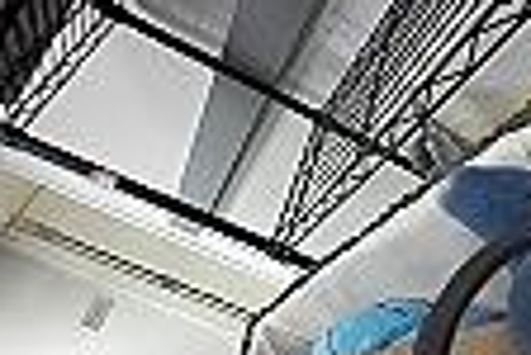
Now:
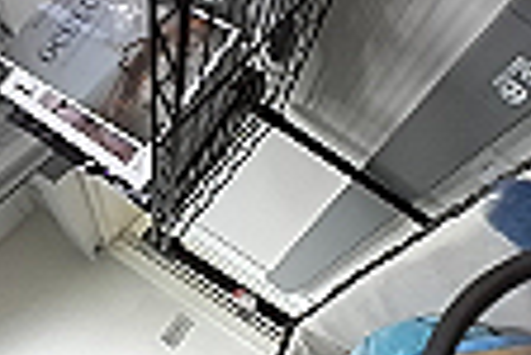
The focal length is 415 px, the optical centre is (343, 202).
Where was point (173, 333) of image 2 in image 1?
[93, 317]
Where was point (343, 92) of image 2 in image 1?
out of view
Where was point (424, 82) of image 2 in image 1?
out of view
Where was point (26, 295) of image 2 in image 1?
out of view
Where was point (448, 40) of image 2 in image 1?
out of view
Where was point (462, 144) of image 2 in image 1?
[297, 4]
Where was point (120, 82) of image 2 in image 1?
out of view
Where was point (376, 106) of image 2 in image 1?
out of view
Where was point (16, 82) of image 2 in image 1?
out of view
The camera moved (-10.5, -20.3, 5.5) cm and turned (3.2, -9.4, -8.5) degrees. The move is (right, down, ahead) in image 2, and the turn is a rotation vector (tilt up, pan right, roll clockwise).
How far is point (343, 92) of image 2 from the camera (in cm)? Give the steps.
In image 1: out of view, so can't triangulate
Estimated depth ≈ 75.9 cm
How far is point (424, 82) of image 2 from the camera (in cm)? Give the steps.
In image 1: out of view, so can't triangulate
Estimated depth ≈ 66.1 cm
